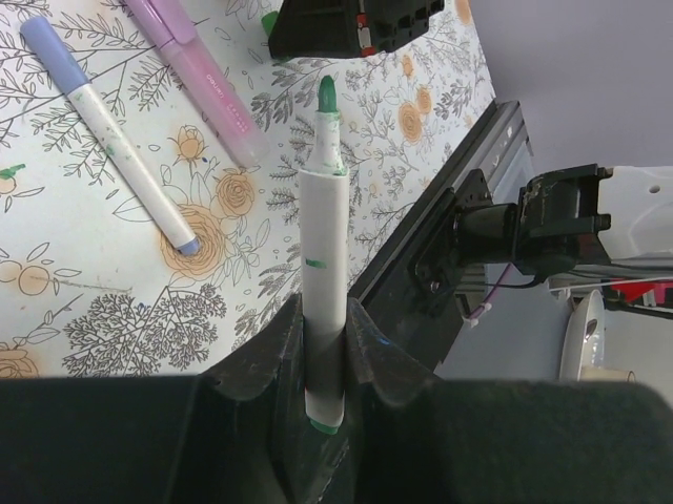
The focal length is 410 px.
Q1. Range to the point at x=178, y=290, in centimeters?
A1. About 22.3 centimeters.

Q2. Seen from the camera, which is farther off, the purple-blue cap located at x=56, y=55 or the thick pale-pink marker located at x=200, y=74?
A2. The thick pale-pink marker is farther.

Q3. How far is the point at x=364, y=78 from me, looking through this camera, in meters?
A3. Its depth is about 0.351 meters.

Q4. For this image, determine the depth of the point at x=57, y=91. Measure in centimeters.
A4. Roughly 18.5 centimeters.

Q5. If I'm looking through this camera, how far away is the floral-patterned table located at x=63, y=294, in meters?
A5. I'd say 0.184 meters.

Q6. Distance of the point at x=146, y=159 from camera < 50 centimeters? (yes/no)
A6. yes

